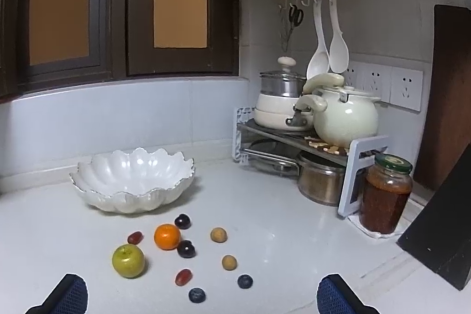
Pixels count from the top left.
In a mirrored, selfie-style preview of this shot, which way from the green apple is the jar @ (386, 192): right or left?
left
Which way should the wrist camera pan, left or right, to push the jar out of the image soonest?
left
